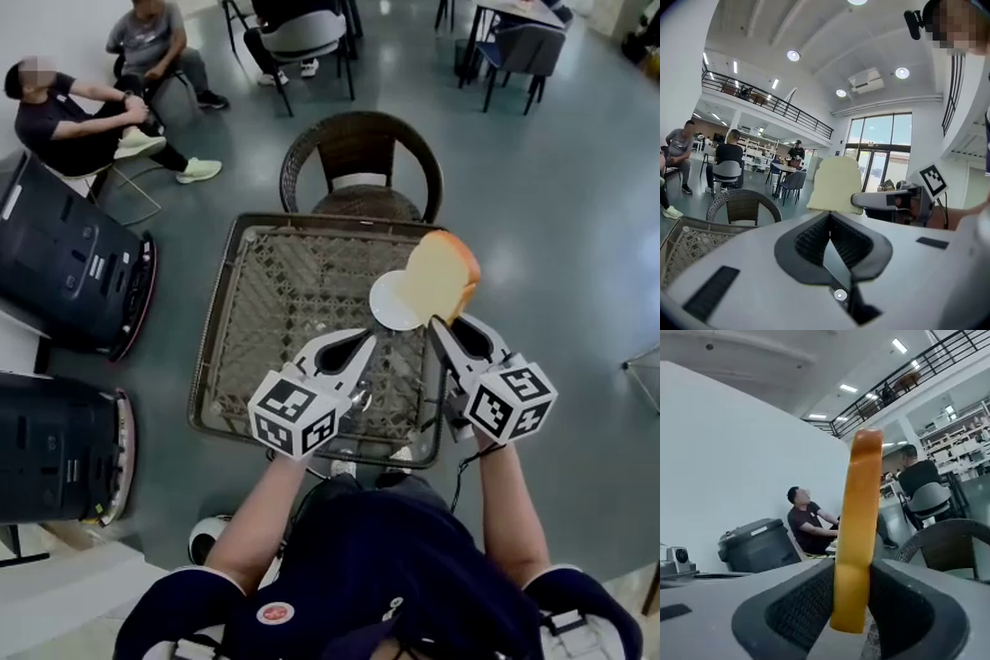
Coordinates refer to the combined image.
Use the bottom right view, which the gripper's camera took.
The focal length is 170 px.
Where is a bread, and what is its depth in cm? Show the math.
Position in the image: (852, 527)
Edges: (840, 529), (875, 533)
Span in the image = sqrt((875 - 840)**2 + (533 - 529)**2) = 35 px
Actual span ~ 2.3 cm
Distance from the camera = focal length * actual span / span in the image = 170 * 2.3 / 35 = 11.2 cm
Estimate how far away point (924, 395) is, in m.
4.049
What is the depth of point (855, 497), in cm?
10.8
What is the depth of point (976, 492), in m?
2.843
